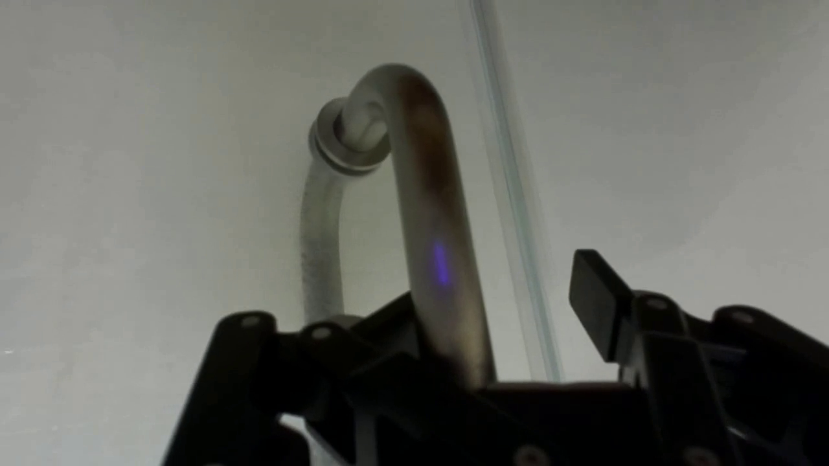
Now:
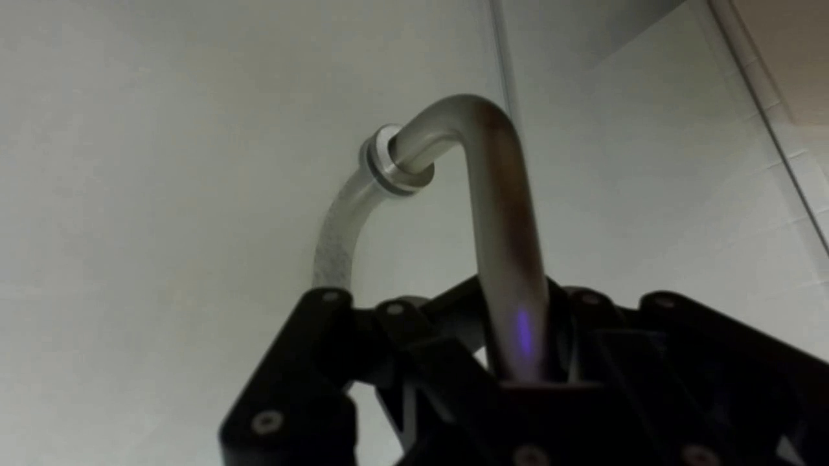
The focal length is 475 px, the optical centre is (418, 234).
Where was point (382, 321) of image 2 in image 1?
on the gripper
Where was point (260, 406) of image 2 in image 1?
on the gripper
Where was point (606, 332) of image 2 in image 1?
on the gripper
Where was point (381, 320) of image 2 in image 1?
on the gripper
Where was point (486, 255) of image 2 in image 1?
moved
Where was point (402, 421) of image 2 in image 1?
on the gripper
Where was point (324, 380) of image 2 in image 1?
on the gripper
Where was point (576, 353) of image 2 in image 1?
on the gripper
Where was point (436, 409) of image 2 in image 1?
on the gripper
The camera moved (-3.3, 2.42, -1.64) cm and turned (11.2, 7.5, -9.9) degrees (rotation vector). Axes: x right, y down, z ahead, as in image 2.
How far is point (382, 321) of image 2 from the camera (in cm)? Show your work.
Match in image 1: it moves with the camera, so can't triangulate
Depth ≈ 11.6 cm
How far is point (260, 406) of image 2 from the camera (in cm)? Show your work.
Match in image 1: it moves with the camera, so can't triangulate
Depth ≈ 8.8 cm
